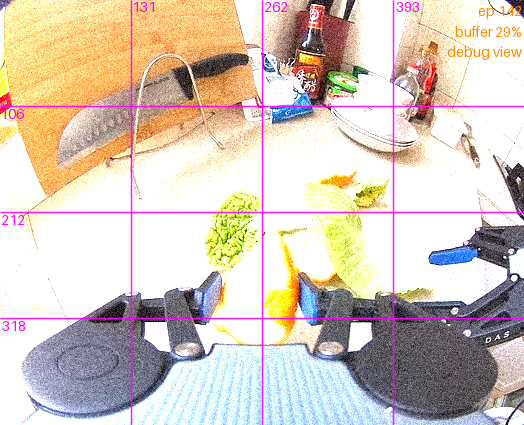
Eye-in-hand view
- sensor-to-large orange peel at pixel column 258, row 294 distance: 12.4 centimeters
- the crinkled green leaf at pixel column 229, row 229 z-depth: 23.7 centimeters
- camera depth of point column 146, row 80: 22.6 centimeters
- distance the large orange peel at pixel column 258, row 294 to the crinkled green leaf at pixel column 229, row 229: 12.1 centimeters
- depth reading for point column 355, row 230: 22.8 centimeters
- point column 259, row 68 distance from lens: 39.2 centimeters
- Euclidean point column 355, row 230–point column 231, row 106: 37.5 centimeters
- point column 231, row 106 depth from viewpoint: 46.7 centimeters
